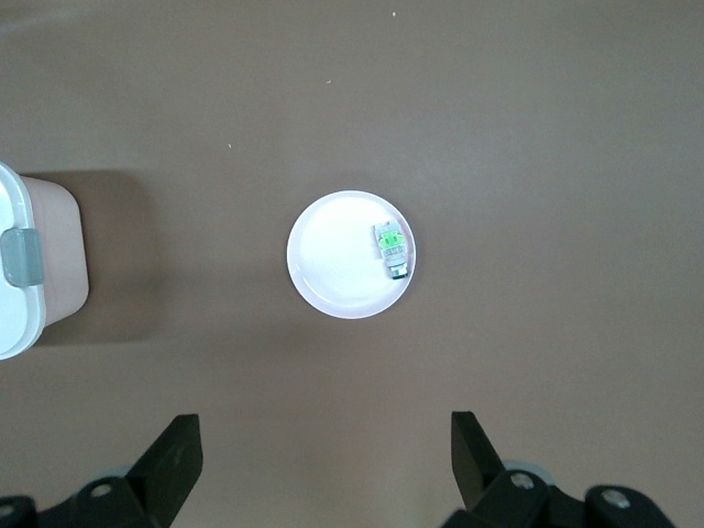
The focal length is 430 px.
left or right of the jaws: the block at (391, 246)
Right.
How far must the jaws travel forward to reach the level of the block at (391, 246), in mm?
439mm.
